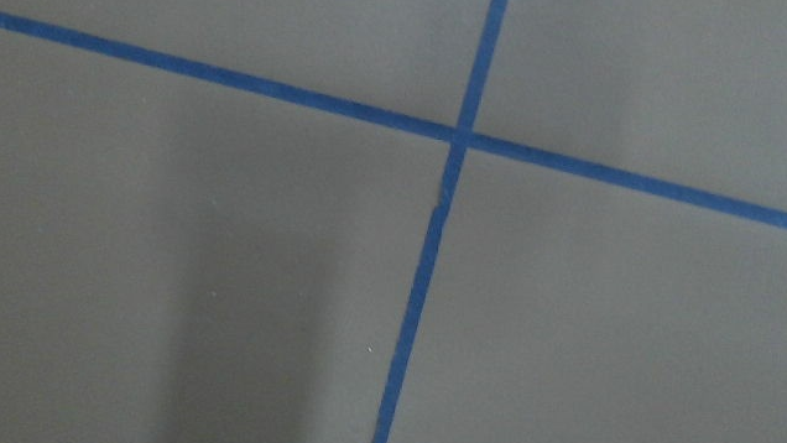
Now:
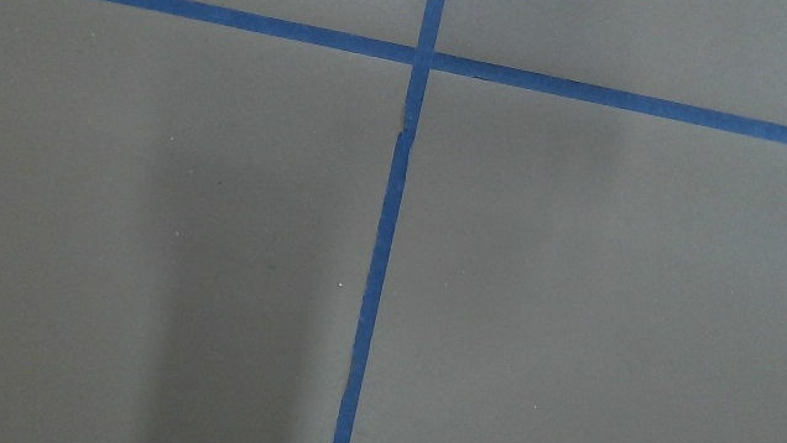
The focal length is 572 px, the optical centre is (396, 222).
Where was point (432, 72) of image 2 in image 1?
[469, 151]
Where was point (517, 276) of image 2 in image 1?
[541, 350]
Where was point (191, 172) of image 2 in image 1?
[232, 235]
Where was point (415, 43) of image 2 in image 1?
[454, 124]
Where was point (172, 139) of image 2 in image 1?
[216, 202]
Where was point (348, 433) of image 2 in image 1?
out of view
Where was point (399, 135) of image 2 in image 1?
[433, 209]
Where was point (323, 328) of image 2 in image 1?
[351, 391]
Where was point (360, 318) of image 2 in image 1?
[388, 383]
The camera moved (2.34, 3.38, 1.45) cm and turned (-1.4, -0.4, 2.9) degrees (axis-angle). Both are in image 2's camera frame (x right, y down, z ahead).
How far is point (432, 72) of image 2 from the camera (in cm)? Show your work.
Same point in image 1: (469, 151)
Lens distortion: small
Without the rotation = (469, 151) rotated by (1.4, 0.4, -2.9) degrees = (469, 133)
Parallax in y = 133 - 72 = 61 px
Pixels from centre = 133 - 222 = -89 px
Depth = (focal length × move down - pixels from centre × move ahead) / parallax = (572 × 3.38 - (-89) × 1.45) / 61 = (1933.36 - (-129.05)) / 61 = 2062.41 / 61 = 33.8 cm
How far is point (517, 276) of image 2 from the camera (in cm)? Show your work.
Same point in image 1: (541, 350)
Lens distortion: small
Without the rotation = (541, 350) rotated by (1.4, 0.4, -2.9) degrees = (550, 328)
Parallax in y = 328 - 276 = 52 px
Pixels from centre = 328 - 222 = 106 px
Depth = (focal length × move down - pixels from centre × move ahead) / parallax = (572 × 3.38 - 106 × 1.45) / 52 = (1933.36 - 153.7) / 52 = 1779.66 / 52 = 34.2 cm
